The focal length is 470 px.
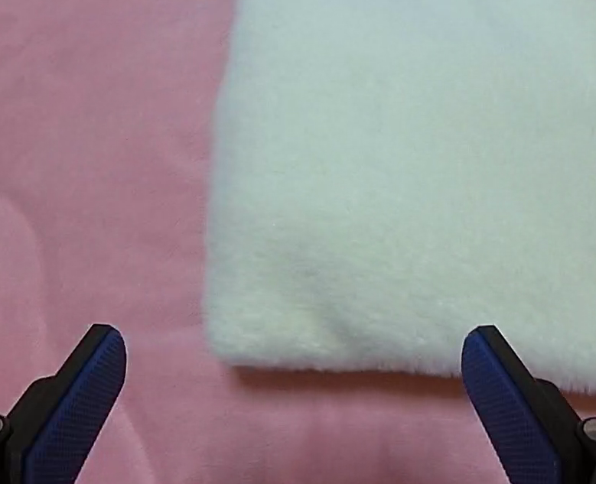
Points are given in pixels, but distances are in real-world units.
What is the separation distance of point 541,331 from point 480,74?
0.619 feet

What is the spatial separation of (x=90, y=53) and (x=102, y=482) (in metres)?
0.382

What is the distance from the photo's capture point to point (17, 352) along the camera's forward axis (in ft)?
1.051

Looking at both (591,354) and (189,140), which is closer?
(591,354)

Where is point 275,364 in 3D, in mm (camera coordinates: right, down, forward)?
(-14, 74, 277)

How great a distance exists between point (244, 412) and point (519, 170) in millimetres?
240

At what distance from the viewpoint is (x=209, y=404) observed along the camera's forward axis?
0.951ft

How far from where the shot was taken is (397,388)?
276mm

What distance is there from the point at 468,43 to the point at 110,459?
1.334 ft

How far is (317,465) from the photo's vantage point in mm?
269

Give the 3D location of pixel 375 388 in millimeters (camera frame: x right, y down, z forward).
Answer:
(47, 91, 278)

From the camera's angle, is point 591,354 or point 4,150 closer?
point 591,354

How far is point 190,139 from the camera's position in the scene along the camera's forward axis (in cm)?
35.0

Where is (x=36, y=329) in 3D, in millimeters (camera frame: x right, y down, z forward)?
(-203, 72, 324)

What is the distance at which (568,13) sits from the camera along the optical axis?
0.327 m

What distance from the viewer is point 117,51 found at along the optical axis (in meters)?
0.398

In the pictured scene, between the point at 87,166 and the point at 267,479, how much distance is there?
0.279m

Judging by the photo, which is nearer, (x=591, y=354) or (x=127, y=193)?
(x=591, y=354)

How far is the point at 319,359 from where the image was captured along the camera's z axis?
0.893 ft

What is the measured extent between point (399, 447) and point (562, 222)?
177 millimetres

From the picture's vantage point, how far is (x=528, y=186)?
28.6 cm
